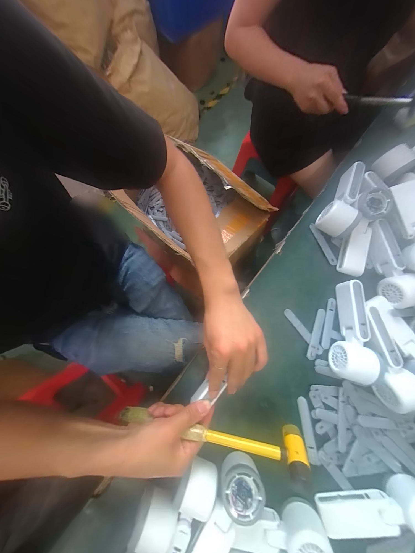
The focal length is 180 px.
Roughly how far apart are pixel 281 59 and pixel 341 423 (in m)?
0.732

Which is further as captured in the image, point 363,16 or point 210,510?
point 363,16

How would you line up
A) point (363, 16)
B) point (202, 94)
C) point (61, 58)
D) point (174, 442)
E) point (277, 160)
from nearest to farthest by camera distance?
point (61, 58)
point (174, 442)
point (363, 16)
point (277, 160)
point (202, 94)

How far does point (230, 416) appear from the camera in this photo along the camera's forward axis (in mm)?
299

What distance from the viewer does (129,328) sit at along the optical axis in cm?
42.8

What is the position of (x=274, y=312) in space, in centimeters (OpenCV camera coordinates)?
(12.9, 7.0, 34.8)

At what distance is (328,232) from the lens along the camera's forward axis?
0.363m

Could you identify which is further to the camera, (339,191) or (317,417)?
(339,191)

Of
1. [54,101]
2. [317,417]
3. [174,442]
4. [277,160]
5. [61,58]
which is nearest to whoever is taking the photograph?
[61,58]

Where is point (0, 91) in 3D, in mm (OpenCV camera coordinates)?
(-192, -171, 168)

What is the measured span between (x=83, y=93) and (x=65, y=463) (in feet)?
1.377

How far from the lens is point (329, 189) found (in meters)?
0.393

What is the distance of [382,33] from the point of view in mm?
410

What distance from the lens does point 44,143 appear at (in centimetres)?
21.1

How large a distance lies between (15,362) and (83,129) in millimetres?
1272

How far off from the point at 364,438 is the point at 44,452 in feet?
1.535

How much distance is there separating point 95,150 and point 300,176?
2.078 feet

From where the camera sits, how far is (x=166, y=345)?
0.420 metres

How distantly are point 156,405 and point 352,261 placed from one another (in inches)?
16.78

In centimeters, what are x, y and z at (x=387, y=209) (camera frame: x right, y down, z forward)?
(33.8, -12.5, 33.9)

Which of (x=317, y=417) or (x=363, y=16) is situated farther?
(x=363, y=16)

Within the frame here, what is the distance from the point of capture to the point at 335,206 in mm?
336

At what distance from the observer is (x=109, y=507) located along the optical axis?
0.271 metres
